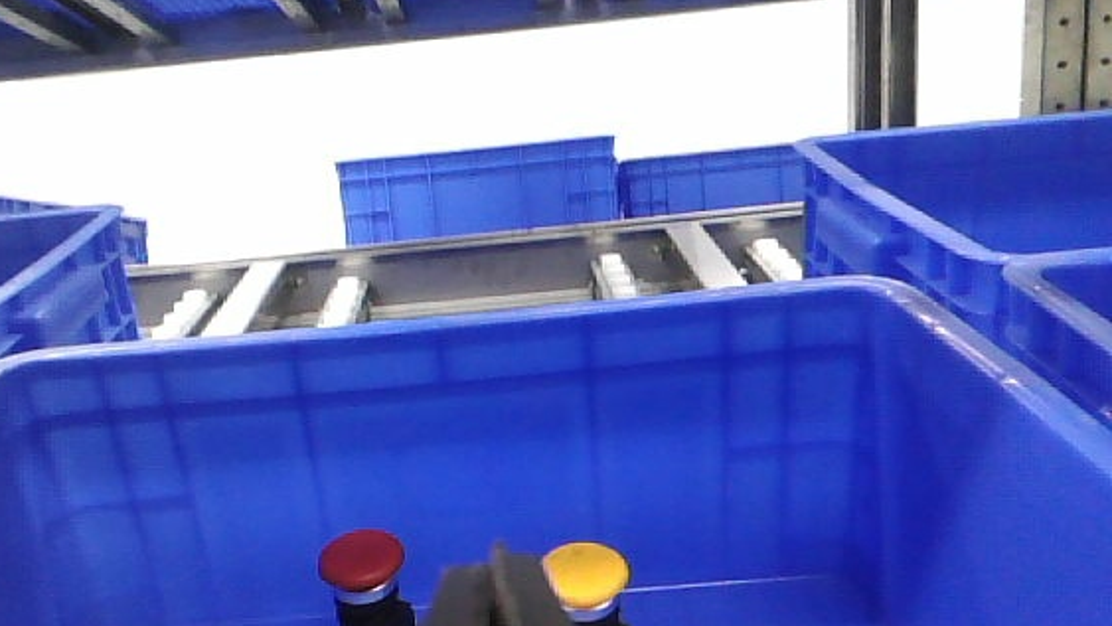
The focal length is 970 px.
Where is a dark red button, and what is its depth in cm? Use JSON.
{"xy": [364, 561], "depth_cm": 43.4}
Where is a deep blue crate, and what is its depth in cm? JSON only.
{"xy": [777, 431], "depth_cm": 47.7}
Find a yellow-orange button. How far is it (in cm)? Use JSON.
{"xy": [583, 575], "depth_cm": 40.7}
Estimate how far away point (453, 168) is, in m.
1.53
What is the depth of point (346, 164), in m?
1.53
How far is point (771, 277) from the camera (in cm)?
104.6
